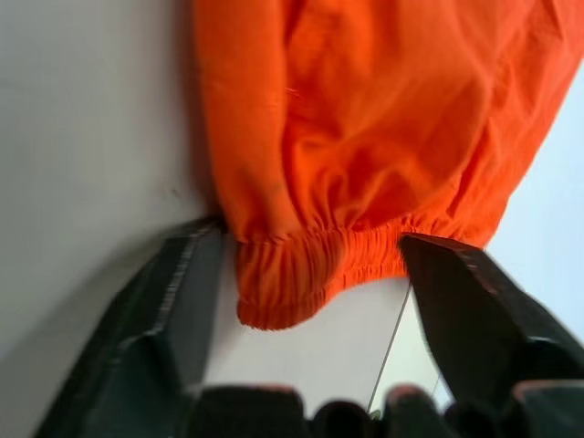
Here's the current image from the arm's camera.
Which is nearer in depth, the spot at column 466, row 85 or the spot at column 137, row 110?

The spot at column 137, row 110.

What is the direct line distance between the spot at column 309, row 89 and the spot at column 322, row 297?

6.4 cm.

please estimate depth for the spot at column 370, row 246

12.9 cm.

Assess if the spot at column 309, row 89 is at a larger distance from the camera than the spot at column 322, row 297. True or false?

False.

